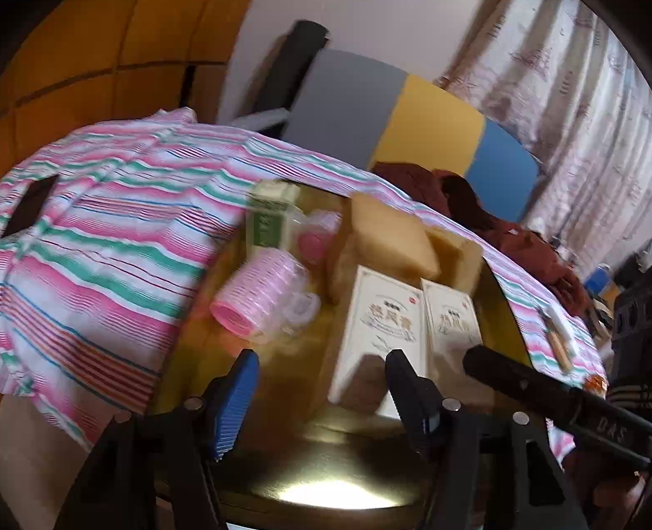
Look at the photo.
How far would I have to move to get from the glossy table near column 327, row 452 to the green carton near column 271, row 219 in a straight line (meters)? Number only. 0.159
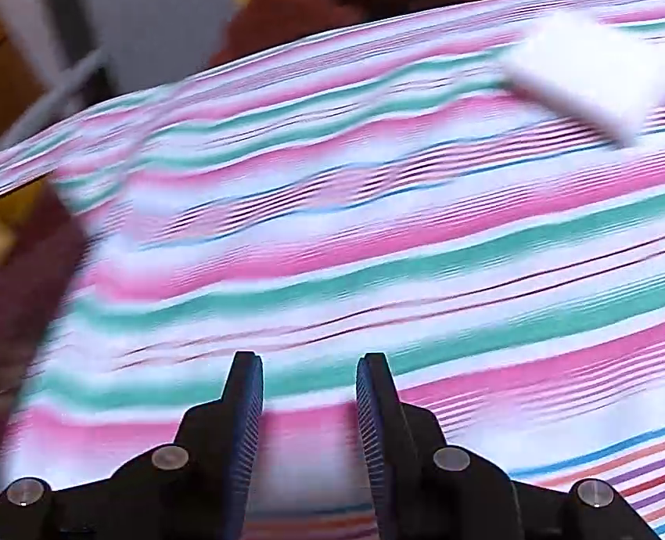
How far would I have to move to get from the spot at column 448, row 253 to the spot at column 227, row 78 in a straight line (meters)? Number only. 0.301
